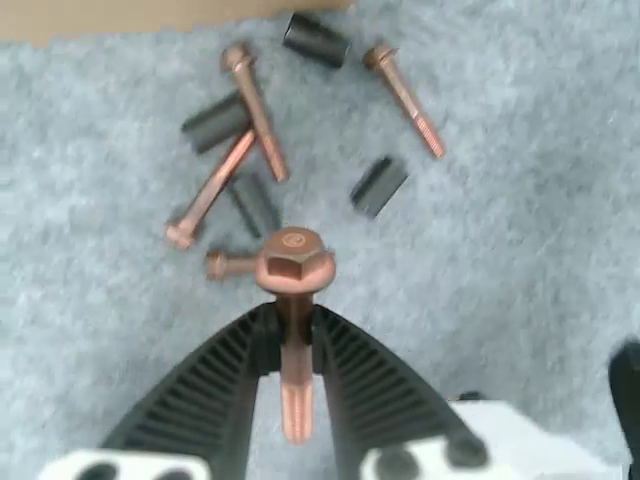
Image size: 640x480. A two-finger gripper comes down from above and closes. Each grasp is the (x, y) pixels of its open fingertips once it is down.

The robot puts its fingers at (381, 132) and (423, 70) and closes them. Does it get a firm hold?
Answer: Yes

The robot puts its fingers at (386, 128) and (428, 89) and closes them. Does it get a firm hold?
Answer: Yes

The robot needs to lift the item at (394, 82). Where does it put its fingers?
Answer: [[386, 122], [424, 88]]

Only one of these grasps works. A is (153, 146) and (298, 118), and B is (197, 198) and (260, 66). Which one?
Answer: A

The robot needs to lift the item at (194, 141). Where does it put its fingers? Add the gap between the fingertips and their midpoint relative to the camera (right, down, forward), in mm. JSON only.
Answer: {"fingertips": [[155, 159], [303, 122]], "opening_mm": 84, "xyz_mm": [-48, -55, 249]}

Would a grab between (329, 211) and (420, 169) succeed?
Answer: Yes

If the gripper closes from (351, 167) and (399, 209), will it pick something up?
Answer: Yes

